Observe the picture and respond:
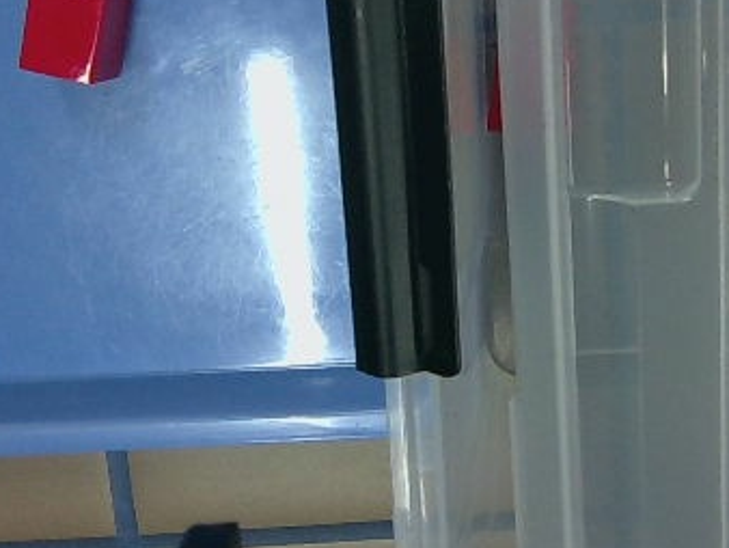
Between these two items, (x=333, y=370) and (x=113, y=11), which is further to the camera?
(x=333, y=370)

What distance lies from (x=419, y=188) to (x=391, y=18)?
1.72 inches

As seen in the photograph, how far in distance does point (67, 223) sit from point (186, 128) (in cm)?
6.9

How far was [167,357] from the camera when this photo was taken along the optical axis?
47.1cm

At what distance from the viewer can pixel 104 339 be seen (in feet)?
1.547

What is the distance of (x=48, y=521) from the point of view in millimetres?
504

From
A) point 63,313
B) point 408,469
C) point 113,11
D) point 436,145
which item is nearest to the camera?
point 436,145

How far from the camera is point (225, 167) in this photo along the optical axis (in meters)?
0.444

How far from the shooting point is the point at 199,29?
42.8 centimetres

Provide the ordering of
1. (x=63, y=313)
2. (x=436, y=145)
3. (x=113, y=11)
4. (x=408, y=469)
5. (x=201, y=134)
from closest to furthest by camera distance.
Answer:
(x=436, y=145) → (x=408, y=469) → (x=113, y=11) → (x=201, y=134) → (x=63, y=313)

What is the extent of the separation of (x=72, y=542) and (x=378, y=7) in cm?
35.5

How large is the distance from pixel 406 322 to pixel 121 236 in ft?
0.748

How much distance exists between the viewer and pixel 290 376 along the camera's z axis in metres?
0.464

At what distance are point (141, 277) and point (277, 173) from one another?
7.8 cm

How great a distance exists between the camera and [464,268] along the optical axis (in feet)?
0.895

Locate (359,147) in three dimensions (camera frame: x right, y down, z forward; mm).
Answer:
(-1, -32, 255)

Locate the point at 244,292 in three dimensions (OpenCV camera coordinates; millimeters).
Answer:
(-53, 8, 459)

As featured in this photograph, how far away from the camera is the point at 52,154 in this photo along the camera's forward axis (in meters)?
0.450

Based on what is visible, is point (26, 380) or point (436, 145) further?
point (26, 380)

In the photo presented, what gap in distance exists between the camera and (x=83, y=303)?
1.535 feet

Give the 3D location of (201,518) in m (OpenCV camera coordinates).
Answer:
(-0.076, 0.115, 0.496)

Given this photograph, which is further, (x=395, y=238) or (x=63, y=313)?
(x=63, y=313)

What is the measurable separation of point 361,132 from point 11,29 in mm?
246
